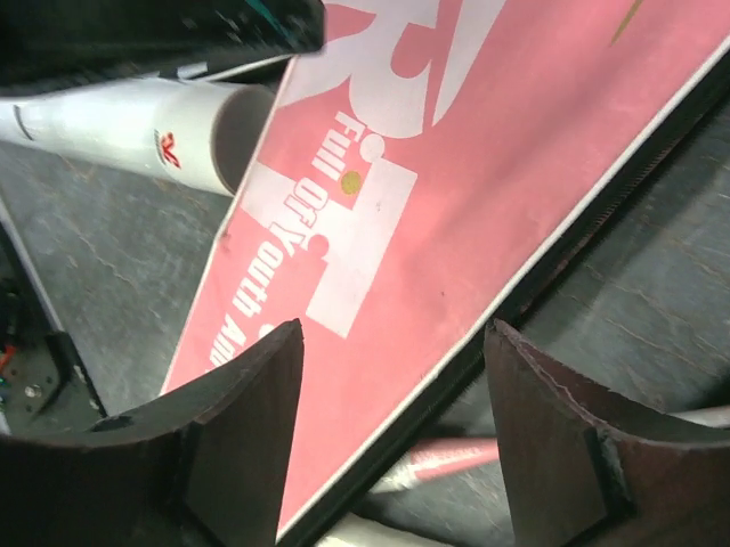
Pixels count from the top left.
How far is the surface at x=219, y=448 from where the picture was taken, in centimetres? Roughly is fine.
8 cm.
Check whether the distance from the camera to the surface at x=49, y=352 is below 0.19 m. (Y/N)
N.
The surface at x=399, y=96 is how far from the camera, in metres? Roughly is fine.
0.22 m.
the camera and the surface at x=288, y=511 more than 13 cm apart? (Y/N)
Y.
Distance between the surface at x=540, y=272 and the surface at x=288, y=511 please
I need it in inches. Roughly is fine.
7 in.
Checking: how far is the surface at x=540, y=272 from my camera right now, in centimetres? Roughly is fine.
19 cm.
